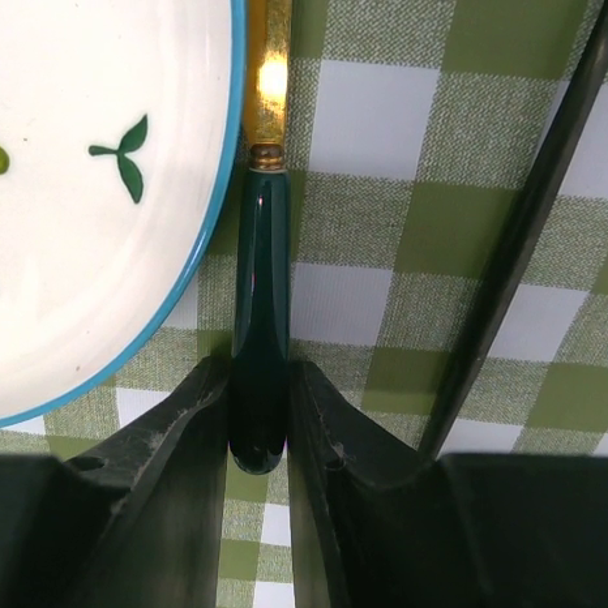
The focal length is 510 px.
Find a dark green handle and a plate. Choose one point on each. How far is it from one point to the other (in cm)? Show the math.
Dark green handle: at (262, 281), depth ≈ 11.5 cm
Plate: at (45, 141), depth ≈ 11.1 cm
Offset across the image ≈ 5.6 cm
Depth offset = 11.5 - 11.1 = 0.4 cm
Total distance = √(offset across the image² + depth offset²) = √(5.6² + 0.4²) = 5.6 cm
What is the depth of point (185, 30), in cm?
9.4
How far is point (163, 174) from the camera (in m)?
0.109
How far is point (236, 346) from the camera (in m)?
0.124
